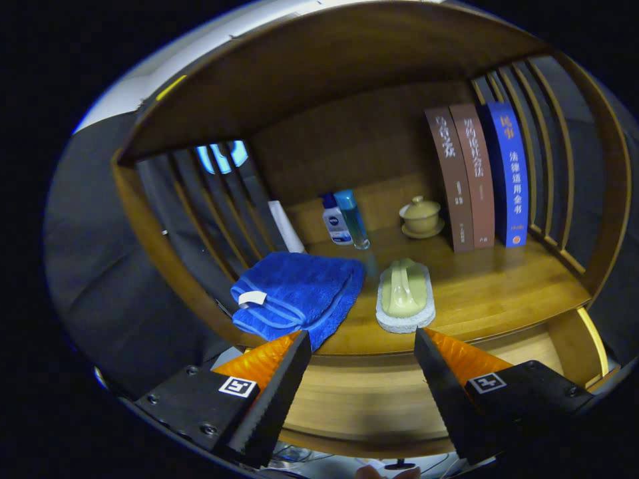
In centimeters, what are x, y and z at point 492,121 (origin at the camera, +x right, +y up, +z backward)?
(20.7, 18.2, -17.0)

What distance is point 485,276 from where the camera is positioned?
0.229 m

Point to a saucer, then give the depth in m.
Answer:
(423, 235), 0.369 m

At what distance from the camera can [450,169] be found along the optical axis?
0.239 m

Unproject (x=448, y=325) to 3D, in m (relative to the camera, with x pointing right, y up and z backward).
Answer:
(0.141, -0.112, -0.194)

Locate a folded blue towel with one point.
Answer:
[301, 293]

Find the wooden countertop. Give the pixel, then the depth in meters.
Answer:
(497, 293), 0.195 meters

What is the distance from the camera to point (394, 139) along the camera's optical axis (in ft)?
1.226

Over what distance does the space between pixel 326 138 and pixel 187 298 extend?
41.6 centimetres

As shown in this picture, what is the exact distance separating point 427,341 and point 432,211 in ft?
1.006

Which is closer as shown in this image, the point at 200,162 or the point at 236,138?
the point at 200,162

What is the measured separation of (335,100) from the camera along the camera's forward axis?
1.190 feet

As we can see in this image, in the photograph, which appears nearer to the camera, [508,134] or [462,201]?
[508,134]

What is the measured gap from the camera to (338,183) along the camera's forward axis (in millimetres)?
458

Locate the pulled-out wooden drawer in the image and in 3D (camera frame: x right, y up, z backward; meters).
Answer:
[364,399], at (0.040, -0.217, -0.186)

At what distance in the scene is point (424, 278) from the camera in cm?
24.5

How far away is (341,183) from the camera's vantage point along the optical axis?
456 millimetres

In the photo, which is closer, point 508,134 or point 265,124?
point 508,134

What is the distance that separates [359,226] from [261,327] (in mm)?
274

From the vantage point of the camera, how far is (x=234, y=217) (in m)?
0.398

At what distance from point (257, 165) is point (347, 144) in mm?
218
